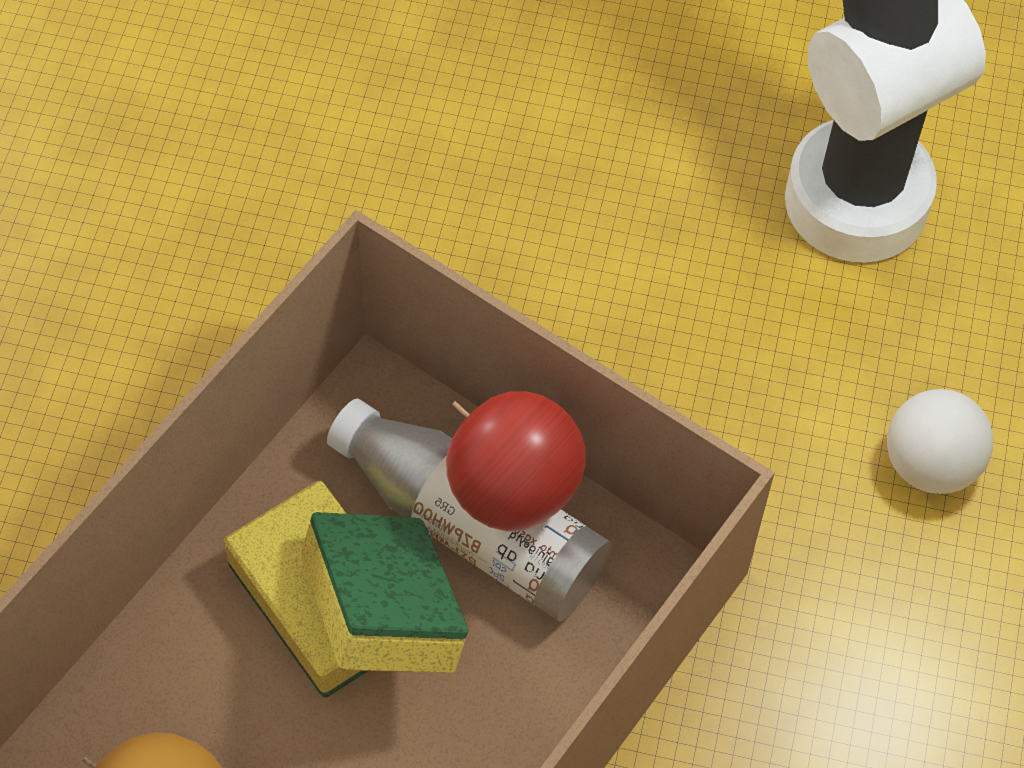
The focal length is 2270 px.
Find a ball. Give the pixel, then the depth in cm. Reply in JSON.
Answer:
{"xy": [940, 441], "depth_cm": 120.5}

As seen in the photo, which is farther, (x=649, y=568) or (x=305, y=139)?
(x=305, y=139)

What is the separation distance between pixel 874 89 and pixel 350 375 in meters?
0.329

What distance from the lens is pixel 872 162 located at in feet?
4.135

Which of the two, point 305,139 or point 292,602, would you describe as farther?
point 305,139

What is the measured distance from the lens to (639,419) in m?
1.155

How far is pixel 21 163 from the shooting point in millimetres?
1343

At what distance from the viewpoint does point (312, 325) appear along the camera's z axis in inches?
47.72

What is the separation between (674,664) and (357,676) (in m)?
0.165

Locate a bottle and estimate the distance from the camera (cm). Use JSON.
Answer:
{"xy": [424, 492], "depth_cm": 119.0}

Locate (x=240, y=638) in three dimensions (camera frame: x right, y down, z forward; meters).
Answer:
(-0.143, 0.134, 1.196)

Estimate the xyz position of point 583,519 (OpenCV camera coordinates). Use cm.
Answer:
(3.9, 7.4, 123.4)

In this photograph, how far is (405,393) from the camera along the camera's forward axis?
1269mm

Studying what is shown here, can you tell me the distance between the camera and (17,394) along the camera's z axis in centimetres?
126.7

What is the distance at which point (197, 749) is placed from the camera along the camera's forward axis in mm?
1104

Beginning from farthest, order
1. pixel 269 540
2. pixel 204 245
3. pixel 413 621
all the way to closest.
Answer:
pixel 204 245
pixel 269 540
pixel 413 621

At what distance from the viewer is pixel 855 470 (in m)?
1.255

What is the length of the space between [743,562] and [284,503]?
0.243 meters

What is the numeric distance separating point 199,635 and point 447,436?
16.7 centimetres
